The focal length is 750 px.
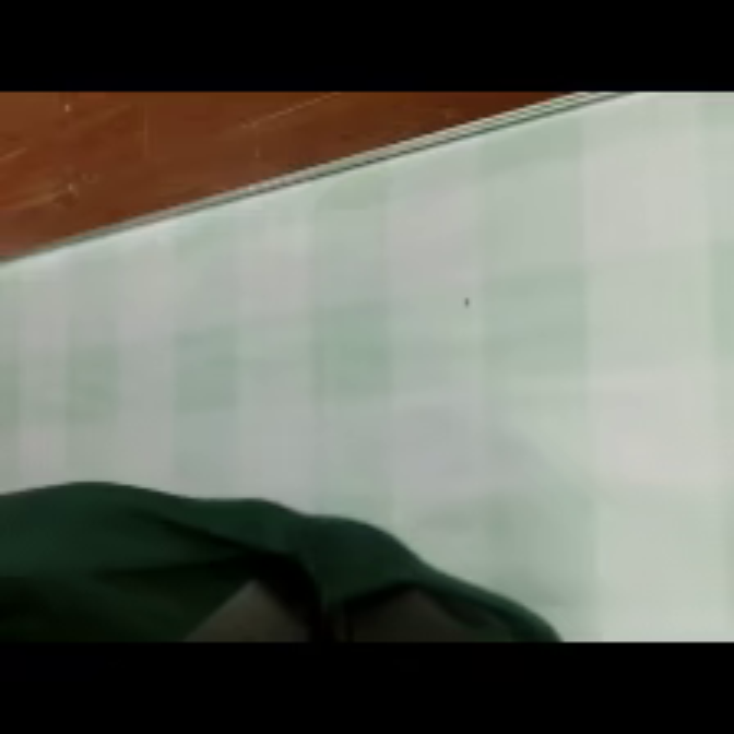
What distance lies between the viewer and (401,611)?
143 millimetres

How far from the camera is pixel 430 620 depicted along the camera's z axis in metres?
0.138

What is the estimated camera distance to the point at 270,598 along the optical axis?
0.148 meters
